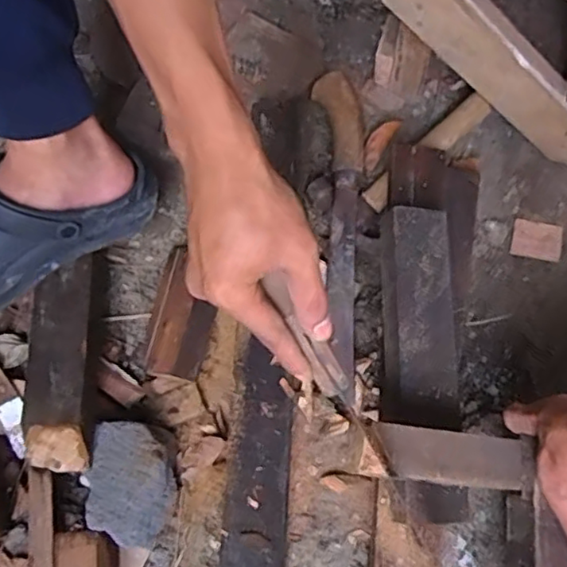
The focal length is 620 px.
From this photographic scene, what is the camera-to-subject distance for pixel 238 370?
24.10 inches

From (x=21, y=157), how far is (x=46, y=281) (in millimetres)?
134

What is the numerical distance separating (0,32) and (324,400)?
0.436m

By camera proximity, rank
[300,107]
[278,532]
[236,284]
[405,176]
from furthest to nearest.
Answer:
1. [300,107]
2. [405,176]
3. [278,532]
4. [236,284]

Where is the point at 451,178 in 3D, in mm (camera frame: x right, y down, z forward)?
(177, -110, 653)

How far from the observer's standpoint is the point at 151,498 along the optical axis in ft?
1.893

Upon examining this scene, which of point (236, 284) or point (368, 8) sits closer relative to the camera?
point (236, 284)

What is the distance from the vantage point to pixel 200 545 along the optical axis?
60.9 centimetres

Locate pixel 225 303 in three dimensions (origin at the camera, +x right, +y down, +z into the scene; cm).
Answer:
(-3.3, 1.2, 35.6)

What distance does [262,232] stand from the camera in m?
0.348

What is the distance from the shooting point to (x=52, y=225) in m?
0.582

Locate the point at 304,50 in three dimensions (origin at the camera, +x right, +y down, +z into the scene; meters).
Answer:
(0.027, -0.286, 0.780)

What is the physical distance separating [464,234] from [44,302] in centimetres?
43.1

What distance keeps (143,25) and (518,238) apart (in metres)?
0.517

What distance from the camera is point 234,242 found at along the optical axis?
34.9 centimetres

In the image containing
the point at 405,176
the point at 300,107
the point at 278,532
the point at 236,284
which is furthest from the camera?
the point at 300,107

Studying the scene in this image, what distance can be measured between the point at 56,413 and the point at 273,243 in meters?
0.327

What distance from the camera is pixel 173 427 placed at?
65.0 cm

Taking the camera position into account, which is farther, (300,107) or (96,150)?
(300,107)

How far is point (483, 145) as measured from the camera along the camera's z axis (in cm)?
73.1

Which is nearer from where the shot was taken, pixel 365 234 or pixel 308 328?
pixel 308 328

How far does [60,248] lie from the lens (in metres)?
0.601

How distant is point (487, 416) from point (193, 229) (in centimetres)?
41.7
